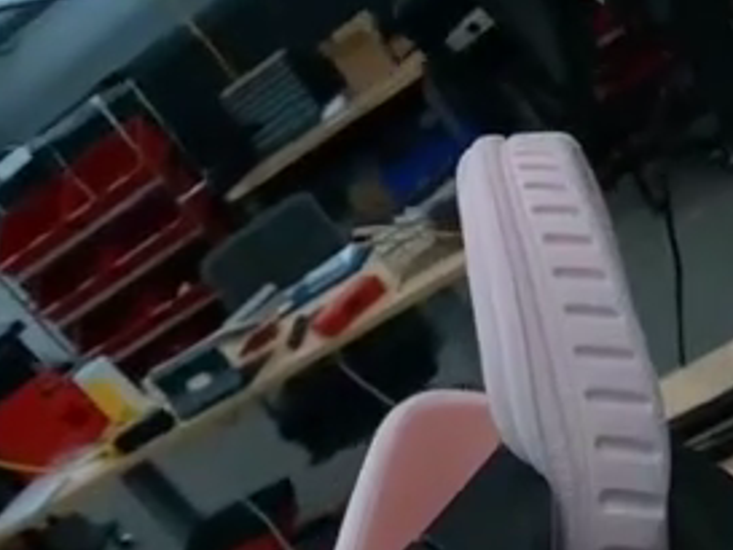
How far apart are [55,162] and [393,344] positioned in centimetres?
297.8

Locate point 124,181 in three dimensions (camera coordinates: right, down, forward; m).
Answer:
(-1.225, -0.478, 4.829)

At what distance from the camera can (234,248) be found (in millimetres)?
3066

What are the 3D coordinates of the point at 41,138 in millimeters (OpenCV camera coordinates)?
(-1671, -707, 4958)

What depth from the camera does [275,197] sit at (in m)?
4.831

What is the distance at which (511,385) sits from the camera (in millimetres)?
93

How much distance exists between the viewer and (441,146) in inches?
179.28

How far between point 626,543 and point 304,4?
16.141 ft

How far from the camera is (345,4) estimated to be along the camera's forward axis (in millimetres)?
4728

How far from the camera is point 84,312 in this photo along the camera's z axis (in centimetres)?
504.6

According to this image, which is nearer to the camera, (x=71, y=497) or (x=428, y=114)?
(x=71, y=497)

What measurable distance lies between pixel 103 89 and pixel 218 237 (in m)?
0.971

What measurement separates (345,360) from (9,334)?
3.940 ft

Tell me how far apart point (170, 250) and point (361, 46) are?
147.1 cm

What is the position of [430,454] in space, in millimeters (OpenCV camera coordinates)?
(11, 29, 141)

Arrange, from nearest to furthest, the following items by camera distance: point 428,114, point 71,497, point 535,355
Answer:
point 535,355 < point 71,497 < point 428,114

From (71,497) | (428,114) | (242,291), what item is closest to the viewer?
(71,497)

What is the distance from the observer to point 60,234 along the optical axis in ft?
16.363

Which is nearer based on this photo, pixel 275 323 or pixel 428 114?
pixel 275 323

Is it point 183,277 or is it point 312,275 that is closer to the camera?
point 312,275

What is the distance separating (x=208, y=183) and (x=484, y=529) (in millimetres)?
4879

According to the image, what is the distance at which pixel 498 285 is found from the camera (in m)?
0.101

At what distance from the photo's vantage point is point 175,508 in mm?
2946
